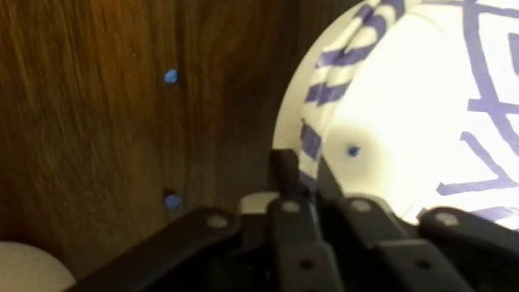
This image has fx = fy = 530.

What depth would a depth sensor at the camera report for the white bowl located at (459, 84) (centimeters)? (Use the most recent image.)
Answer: around 20.5 centimetres
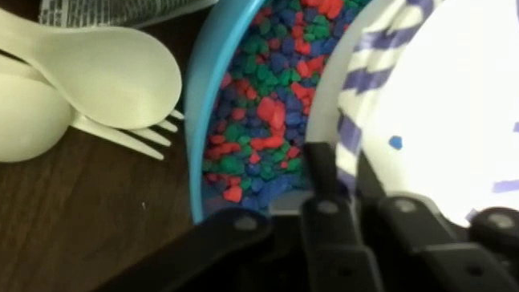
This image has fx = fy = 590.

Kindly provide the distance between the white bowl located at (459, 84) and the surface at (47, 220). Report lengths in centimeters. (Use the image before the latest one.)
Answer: around 17.2 centimetres
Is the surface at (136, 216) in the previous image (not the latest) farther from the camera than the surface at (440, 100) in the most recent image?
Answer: yes
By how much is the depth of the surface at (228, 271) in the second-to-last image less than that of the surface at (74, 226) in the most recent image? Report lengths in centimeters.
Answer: 12.1 centimetres
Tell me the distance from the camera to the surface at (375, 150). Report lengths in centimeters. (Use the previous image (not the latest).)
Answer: around 20.2 centimetres
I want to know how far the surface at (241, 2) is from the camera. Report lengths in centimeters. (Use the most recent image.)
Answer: around 17.7 centimetres
